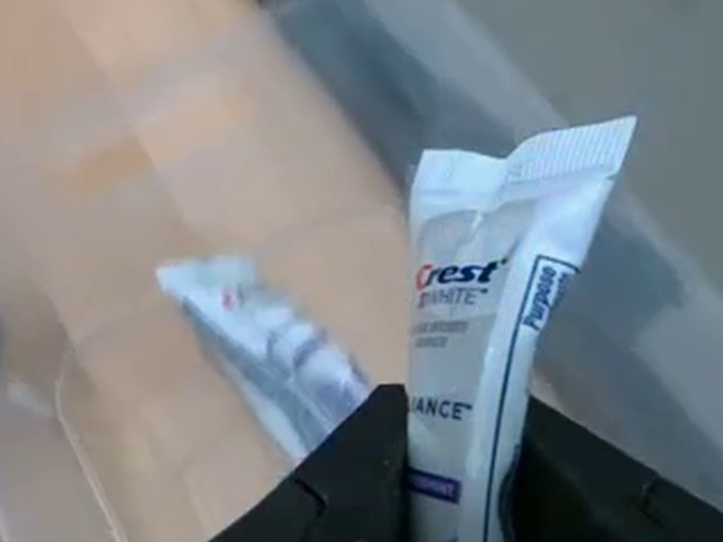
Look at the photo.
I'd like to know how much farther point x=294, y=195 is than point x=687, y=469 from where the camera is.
Estimated 6.3 centimeters.
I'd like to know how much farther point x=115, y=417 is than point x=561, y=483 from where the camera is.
Estimated 13.0 centimeters.
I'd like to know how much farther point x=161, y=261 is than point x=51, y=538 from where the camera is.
Estimated 3.4 centimeters.
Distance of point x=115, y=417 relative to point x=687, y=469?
Looks like 14.7 centimeters.
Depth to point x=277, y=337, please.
Looks like 18.8 centimeters.
